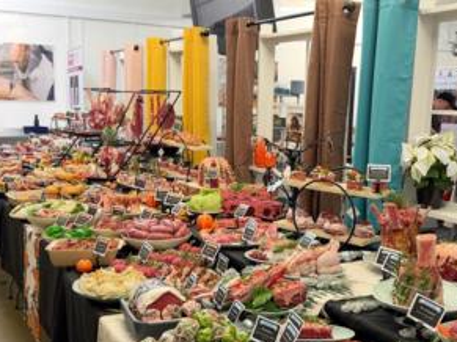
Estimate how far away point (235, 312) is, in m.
1.811
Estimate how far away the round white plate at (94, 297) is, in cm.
210.8
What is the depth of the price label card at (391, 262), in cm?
199.5
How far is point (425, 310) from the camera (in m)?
1.606
